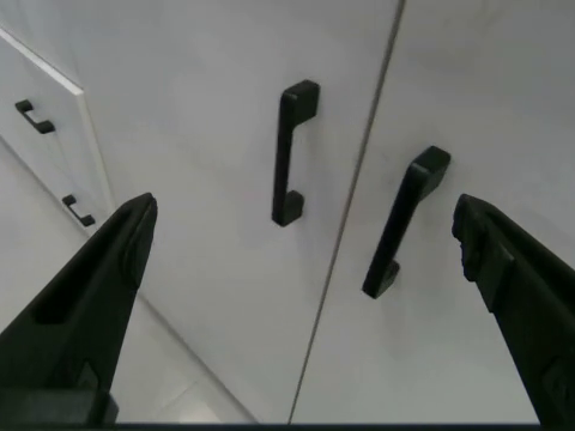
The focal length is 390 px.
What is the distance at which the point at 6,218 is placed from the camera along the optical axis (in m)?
1.008

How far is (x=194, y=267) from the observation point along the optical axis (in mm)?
486

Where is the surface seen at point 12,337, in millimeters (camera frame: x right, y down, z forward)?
(-51, 23, 71)

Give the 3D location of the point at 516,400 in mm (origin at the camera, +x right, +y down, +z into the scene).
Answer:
(126, 102, 218)

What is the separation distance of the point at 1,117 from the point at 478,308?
1.116m

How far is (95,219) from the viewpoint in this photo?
0.757m

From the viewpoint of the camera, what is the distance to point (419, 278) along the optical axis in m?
0.228

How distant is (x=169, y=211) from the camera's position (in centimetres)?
46.0

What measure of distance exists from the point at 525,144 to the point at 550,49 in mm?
35

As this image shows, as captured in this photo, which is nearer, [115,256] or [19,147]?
[115,256]

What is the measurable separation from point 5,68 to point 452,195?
809 mm

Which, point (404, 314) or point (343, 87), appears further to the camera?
point (404, 314)

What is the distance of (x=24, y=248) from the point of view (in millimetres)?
951

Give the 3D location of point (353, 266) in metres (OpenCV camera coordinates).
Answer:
(0.044, 0.035, 0.266)

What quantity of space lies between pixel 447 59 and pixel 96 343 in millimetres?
161

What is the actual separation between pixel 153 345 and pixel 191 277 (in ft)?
1.251

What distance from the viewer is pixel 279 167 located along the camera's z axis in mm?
242

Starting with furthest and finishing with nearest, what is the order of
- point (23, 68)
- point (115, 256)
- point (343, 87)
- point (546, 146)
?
point (23, 68)
point (343, 87)
point (546, 146)
point (115, 256)

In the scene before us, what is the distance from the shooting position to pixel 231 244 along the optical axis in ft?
1.255

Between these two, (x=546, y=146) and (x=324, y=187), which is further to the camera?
(x=324, y=187)

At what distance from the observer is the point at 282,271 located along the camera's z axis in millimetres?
337

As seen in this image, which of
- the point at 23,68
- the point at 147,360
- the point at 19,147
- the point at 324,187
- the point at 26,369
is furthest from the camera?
the point at 19,147

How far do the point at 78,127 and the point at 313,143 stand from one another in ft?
1.440
